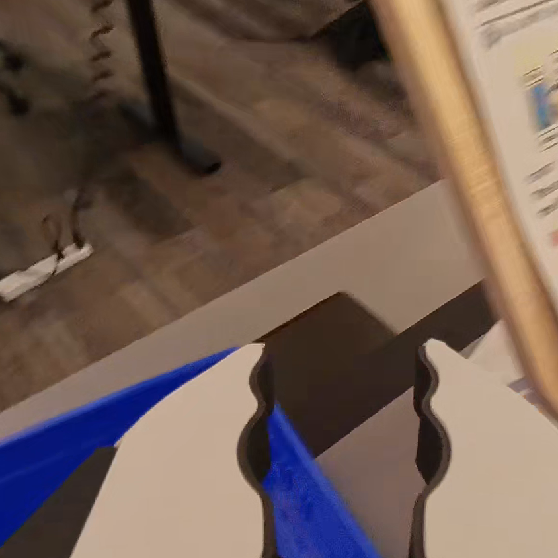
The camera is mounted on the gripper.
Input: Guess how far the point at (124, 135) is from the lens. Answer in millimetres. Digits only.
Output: 2166
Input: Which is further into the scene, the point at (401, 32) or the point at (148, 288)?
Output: point at (148, 288)
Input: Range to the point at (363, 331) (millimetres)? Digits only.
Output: 466
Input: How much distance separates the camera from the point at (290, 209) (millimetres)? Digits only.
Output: 1823
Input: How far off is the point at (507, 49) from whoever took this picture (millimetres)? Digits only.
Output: 205
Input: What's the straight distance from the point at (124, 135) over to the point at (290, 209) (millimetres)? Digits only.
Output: 731
